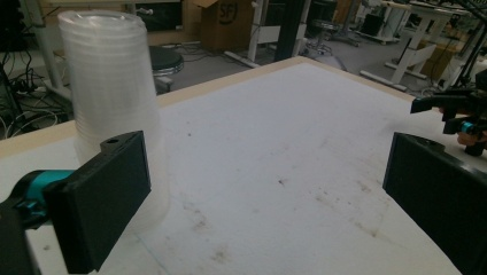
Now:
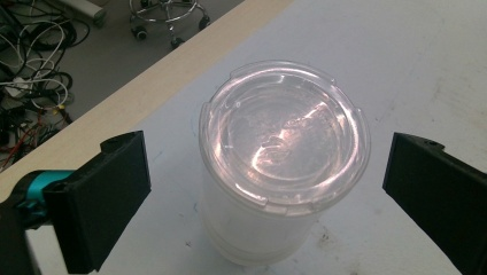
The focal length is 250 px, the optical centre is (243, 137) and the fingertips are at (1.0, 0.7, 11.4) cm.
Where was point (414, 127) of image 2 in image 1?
[301, 161]
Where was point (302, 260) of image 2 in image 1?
[174, 238]
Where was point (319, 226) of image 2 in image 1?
[199, 215]
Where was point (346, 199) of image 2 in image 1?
[229, 200]
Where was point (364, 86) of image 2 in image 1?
[267, 134]
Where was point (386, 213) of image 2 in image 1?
[263, 213]
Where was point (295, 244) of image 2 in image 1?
[171, 226]
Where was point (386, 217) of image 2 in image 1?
[262, 215]
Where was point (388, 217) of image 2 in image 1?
[264, 215]
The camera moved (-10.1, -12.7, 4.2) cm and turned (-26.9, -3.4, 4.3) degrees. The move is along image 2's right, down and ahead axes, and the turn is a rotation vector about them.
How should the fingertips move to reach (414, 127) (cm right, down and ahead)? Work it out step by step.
Match in image 1: (301, 161)
Lens distortion: small
With the camera's turn undone = (301, 161) rotated by (26.9, 3.4, -4.3) degrees = (319, 33)
Disparity in x = 319 − 414 = -95 px
Pixels from centre = 319 − 243 = 76 px
Depth = (focal length × move right − pixels from centre × move ahead) ÷ disparity = (250 × (-10.1) − 76 × 4.2) ÷ (-95) = (-2525 − 319.2) ÷ (-95) = -2844.2 ÷ (-95) = 29.9 cm
Right of the camera = (x − centre x) × depth ÷ focal length = (414 − 243) × 29.9 ÷ 250 = 20.5 cm
Down from the camera = (y − centre y) × depth ÷ focal length = (127 − 137) × 29.9 ÷ 250 = -1.2 cm
Offset = (right, down, depth) − fingertips = (20.5, -1.2, 29.9) − (1.0, 0.7, 11.4) = (19.5, -1.9, 18.5) cm
Would closing now pinch that exact spot? no
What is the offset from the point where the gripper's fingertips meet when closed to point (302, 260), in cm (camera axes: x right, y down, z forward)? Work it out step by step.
Match in image 1: (174, 238)
Lens distortion: small
With the camera's turn undone = (174, 238) rotated by (26.9, 3.4, -4.3) degrees = (197, 119)
Disparity in y = 119 − 260 = -141 px
Pixels from centre = 119 − 137 = -18 px
Depth = (focal length × move down − pixels from centre × move ahead) ÷ disparity = (250 × (-12.7) − (-18) × 4.2) ÷ (-141) = (-3175 − (-75.6)) ÷ (-141) = -3099.4 ÷ (-141) = 22.0 cm
Right of the camera ≈ 5.2 cm
Down from the camera ≈ 11.0 cm
Offset = (right, down, depth) − fingertips = (5.2, 11.0, 22.0) − (1.0, 0.7, 11.4) = (4.2, 10.3, 10.6) cm
Would closing now pinch that exact spot? no
